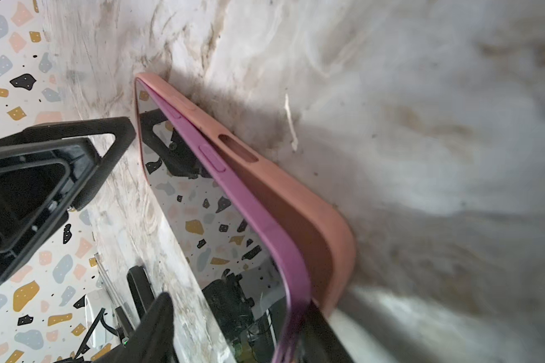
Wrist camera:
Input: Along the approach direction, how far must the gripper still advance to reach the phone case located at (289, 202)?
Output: The forward distance from the fingertips along the gripper's pointing direction to the phone case located at (289, 202) is 0.7 centimeters.
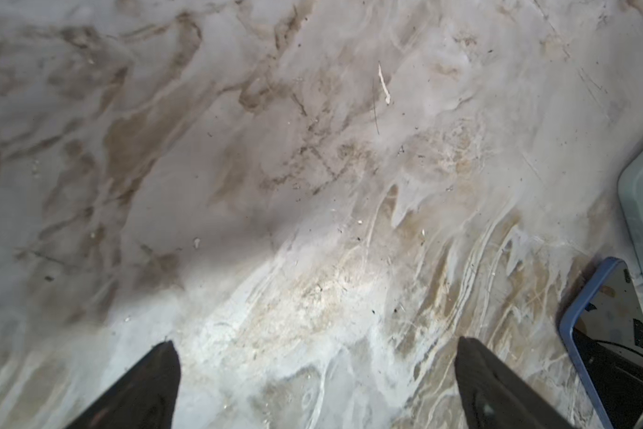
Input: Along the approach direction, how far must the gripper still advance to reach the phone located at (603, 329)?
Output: The forward distance from the fingertips along the gripper's pointing direction to the phone located at (603, 329) is 9.5 centimeters.
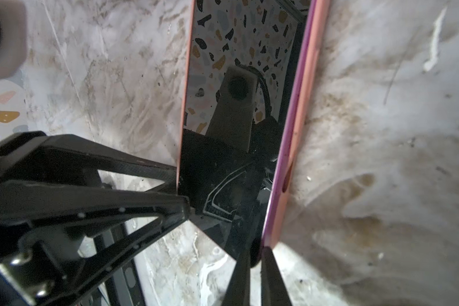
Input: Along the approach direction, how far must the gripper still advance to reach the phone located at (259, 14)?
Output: The forward distance from the fingertips along the gripper's pointing direction to the phone located at (259, 14) is 5.2 centimeters.
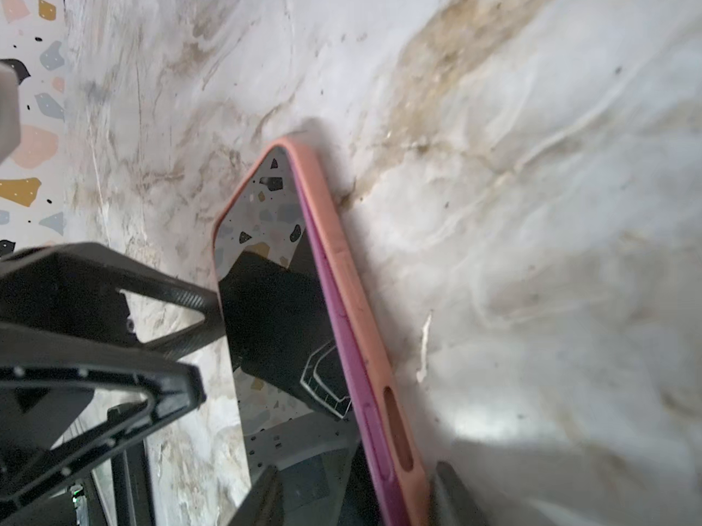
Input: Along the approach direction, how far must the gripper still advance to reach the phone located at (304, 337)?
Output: The forward distance from the fingertips along the gripper's pointing direction to the phone located at (304, 337) is 3.6 centimeters.
